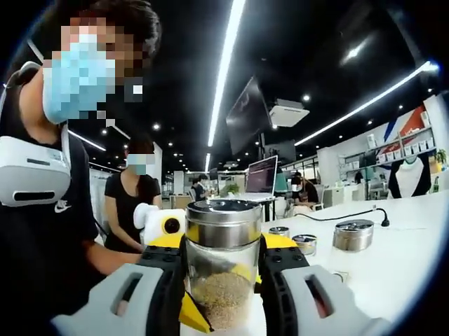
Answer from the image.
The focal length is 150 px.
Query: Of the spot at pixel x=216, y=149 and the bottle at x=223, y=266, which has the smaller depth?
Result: bottle at x=223, y=266
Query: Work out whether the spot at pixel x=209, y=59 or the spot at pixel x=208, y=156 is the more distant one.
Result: spot at pixel x=208, y=156
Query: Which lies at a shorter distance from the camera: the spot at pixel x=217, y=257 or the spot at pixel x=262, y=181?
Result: spot at pixel x=217, y=257
